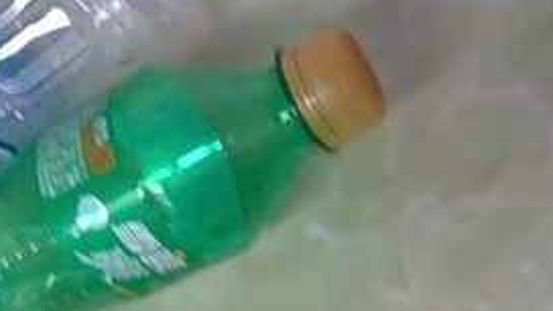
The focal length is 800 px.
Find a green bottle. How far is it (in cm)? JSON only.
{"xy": [151, 185], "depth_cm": 21.0}
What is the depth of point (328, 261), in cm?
24.8
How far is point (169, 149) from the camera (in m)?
0.210
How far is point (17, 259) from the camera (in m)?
0.231
